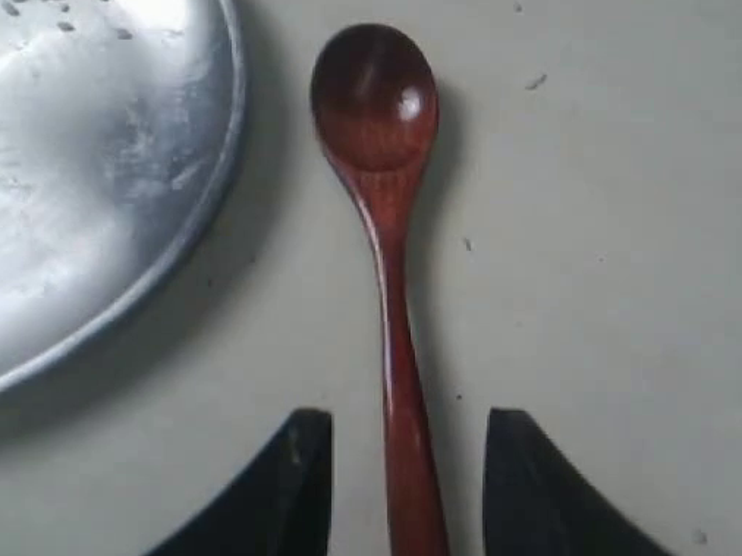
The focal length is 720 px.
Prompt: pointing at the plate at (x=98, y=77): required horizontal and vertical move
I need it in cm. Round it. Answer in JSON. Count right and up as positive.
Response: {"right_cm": -10, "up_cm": 5}

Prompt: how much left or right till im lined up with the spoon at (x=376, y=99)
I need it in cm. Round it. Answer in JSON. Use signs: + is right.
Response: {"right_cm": -1}

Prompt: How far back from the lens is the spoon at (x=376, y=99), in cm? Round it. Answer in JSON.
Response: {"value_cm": 22}

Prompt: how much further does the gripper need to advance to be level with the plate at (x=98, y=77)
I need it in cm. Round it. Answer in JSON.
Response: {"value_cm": 13}

